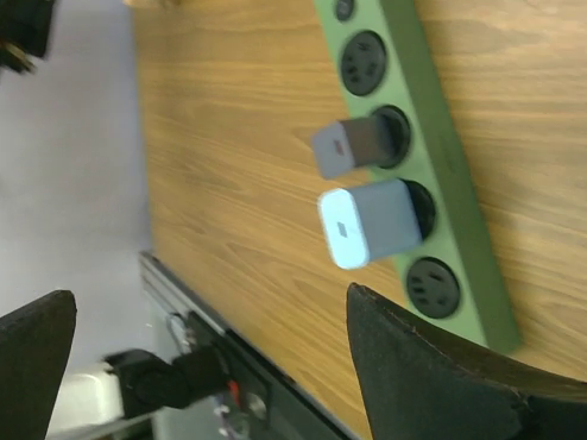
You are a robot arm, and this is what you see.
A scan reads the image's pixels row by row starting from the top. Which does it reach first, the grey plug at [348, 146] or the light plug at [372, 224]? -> The grey plug.
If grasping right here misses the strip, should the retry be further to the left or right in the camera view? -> Right.
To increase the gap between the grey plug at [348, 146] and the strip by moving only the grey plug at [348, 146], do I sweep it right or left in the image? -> Left.
